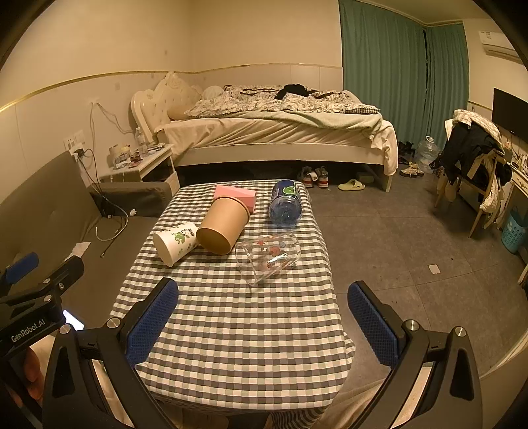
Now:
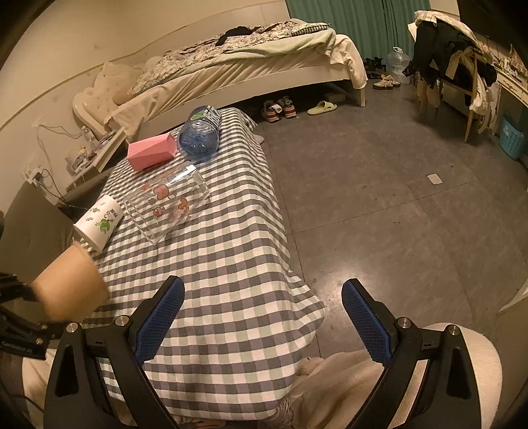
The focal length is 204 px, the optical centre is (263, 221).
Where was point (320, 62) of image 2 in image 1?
[362, 144]
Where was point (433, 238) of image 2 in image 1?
[422, 319]
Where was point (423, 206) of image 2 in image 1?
[420, 291]
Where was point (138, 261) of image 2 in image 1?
[229, 293]
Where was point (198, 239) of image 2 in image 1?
[288, 290]
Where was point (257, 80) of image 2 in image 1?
[305, 146]
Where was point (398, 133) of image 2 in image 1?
[413, 223]
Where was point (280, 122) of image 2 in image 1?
[312, 189]
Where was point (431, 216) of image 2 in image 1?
[424, 301]
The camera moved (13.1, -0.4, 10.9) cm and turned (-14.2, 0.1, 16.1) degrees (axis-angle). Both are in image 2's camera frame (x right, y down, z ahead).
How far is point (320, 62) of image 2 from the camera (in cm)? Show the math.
In image 1: (362, 144)
Lens distortion: too large to triangulate
Estimated depth ≈ 102.0 cm
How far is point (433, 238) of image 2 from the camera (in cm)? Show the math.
In image 1: (422, 319)
Lens distortion: too large to triangulate
Estimated depth ≈ 60.1 cm
